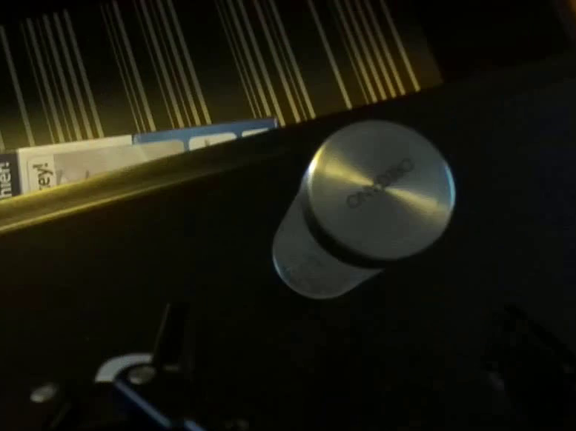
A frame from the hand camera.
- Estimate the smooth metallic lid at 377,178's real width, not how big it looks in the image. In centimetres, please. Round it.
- 4 centimetres
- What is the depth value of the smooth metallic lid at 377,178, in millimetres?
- 159 millimetres
